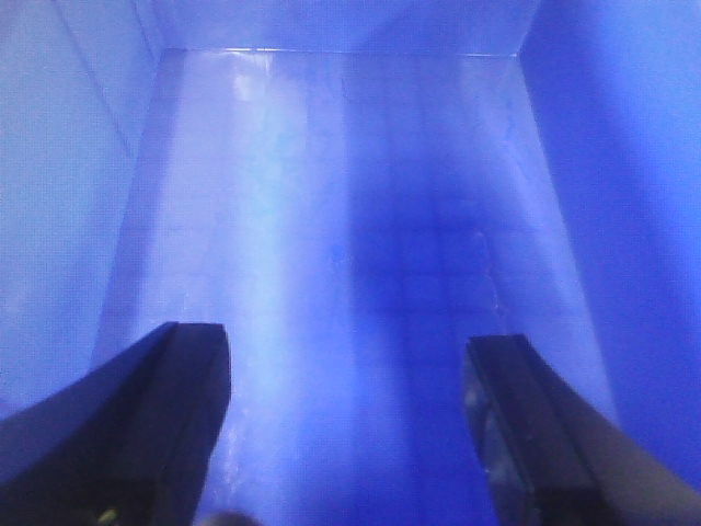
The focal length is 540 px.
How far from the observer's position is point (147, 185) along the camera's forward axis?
385 millimetres

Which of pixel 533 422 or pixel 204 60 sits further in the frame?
pixel 204 60

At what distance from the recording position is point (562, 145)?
0.387m

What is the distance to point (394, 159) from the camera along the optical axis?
408mm

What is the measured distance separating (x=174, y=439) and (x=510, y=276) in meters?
0.315

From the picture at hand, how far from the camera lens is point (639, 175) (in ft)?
0.978

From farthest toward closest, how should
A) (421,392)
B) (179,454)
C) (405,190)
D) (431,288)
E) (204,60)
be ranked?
(204,60)
(405,190)
(431,288)
(421,392)
(179,454)

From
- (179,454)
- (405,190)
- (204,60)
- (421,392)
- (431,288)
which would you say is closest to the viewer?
(179,454)

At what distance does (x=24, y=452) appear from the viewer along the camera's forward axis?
6.5 cm

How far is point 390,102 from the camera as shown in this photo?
0.438 m

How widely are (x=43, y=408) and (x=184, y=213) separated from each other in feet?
1.011

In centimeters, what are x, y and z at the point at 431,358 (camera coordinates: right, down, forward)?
(5.6, 7.2, 33.0)

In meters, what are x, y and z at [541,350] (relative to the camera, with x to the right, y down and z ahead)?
(0.125, 0.067, 0.335)

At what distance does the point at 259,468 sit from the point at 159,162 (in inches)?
8.79

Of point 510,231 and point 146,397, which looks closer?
point 146,397

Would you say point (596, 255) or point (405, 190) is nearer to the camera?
point (596, 255)

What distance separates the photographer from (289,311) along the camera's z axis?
0.341m

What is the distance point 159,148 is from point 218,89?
0.235ft

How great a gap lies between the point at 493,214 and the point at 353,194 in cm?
10.0

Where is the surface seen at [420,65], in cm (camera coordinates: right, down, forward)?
(7.0, -14.8, 46.0)

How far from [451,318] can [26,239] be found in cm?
24.0

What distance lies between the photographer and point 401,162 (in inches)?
16.04

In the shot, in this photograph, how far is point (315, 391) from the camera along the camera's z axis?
316mm
